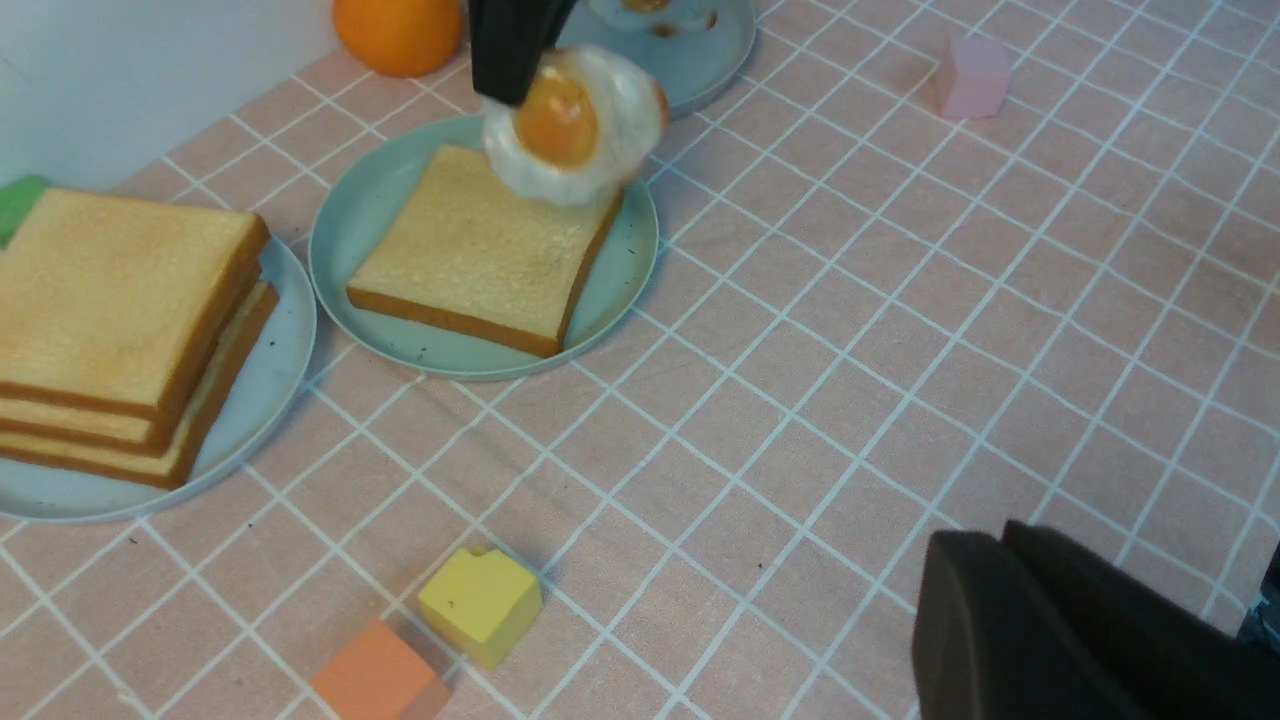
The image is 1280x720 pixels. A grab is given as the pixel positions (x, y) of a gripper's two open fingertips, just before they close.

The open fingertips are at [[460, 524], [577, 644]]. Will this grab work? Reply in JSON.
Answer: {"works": true}

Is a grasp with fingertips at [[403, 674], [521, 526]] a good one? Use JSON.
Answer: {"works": true}

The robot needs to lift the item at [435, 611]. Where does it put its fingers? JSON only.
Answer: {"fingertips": [[424, 575], [547, 651]]}

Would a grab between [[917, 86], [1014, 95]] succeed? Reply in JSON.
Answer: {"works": true}

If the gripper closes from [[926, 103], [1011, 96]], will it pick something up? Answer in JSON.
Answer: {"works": true}

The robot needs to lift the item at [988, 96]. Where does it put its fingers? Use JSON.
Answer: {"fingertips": [[920, 91], [1011, 92]]}

